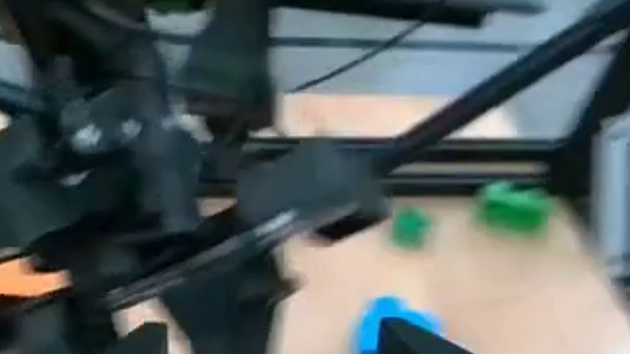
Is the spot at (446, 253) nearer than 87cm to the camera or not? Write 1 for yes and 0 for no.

1

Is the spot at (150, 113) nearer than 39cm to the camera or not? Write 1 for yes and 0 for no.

1

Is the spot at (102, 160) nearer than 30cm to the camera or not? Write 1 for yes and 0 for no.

1

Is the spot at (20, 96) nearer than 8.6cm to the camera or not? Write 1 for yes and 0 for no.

0

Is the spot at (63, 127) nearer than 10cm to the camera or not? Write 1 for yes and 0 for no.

0

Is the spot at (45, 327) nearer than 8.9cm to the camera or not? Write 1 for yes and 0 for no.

0

